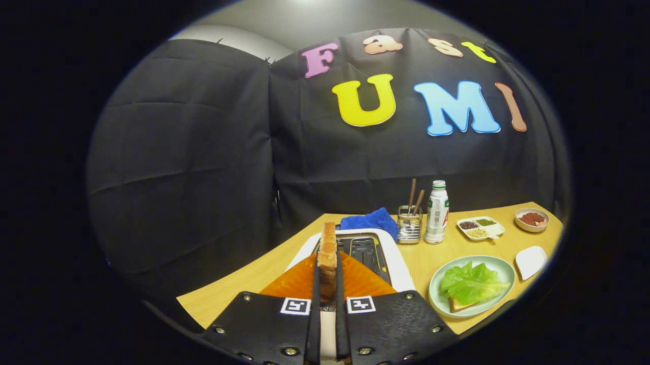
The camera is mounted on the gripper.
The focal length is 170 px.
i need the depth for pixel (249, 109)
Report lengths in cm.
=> 75.6cm.
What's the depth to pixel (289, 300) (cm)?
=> 6.3cm.
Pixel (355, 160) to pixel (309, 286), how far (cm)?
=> 69.4cm.
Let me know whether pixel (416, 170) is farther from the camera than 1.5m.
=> No.
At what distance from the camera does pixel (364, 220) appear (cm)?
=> 51.2cm.
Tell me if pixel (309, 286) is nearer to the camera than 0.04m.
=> No.
